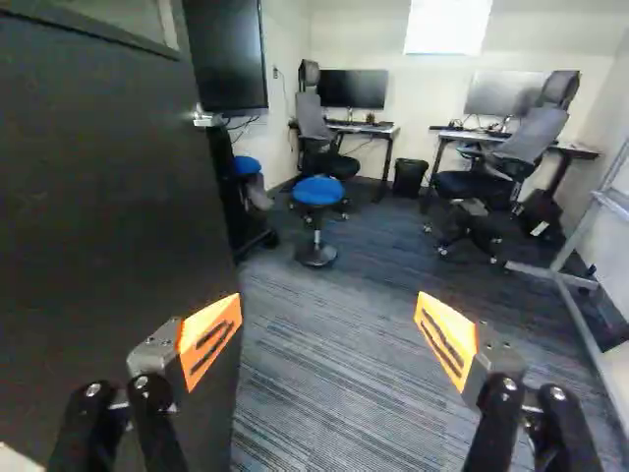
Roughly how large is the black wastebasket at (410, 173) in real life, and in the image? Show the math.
Real span: about 42.4 cm
Opposite edges: (408, 196), (412, 159)
Span in the image = sqrt((412 - 408)^2 + (196 - 159)^2) = 37 px
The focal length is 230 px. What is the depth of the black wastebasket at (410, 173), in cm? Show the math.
Distance = focal length * real span / span in the image = 230 * 42.4 / 37 = 263.6 cm
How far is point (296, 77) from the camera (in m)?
2.649
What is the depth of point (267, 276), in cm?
157.3
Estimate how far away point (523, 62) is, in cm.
205.2
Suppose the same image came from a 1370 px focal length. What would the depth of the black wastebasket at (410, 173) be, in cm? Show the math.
Distance = focal length * real span / span in the image = 1370 * 42.4 / 37 = 1569.9 cm
